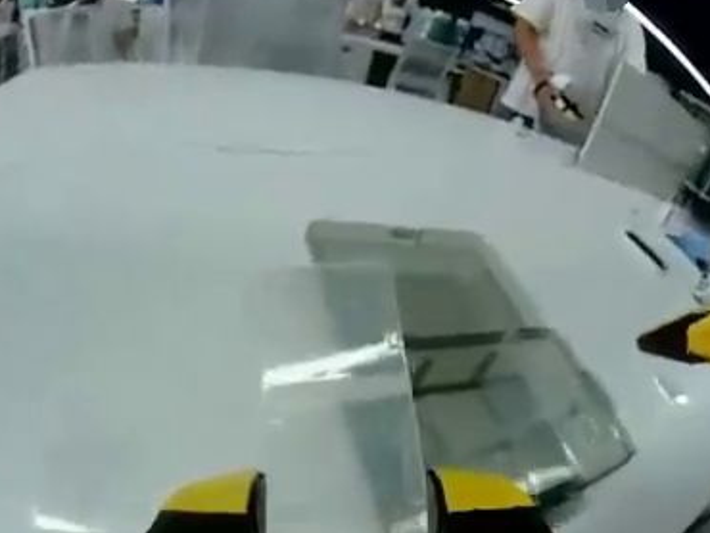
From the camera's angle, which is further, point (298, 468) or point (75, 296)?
point (75, 296)

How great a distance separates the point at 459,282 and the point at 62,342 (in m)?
0.296

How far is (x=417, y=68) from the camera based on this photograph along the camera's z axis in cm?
291.6

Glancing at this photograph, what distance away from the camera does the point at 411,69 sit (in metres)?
2.912

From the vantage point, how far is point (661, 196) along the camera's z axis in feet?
4.114

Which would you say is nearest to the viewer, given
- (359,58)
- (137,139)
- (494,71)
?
(137,139)

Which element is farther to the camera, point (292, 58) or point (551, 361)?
point (292, 58)

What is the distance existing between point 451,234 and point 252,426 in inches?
9.16

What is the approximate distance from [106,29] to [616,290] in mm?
2320

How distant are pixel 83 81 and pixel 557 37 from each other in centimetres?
152.6

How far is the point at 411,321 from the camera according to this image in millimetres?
268

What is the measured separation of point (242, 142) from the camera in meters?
0.527

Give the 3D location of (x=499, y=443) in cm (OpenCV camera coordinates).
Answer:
(9.6, 11.4, 23.7)

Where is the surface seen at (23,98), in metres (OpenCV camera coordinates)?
(-0.658, -0.358, 0.567)

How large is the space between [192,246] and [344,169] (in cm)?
26.2

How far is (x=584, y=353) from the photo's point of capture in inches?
13.40

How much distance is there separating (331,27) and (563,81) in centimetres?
82.2

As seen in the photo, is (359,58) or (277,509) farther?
(359,58)

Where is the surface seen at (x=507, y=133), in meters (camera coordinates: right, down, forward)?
(0.456, -0.403, 1.116)

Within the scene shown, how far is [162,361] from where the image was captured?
22.6cm

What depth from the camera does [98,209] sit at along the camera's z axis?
13.08 inches

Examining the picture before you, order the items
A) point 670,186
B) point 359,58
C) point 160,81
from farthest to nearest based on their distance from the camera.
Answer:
point 359,58 → point 670,186 → point 160,81

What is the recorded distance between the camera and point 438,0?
325.2 centimetres
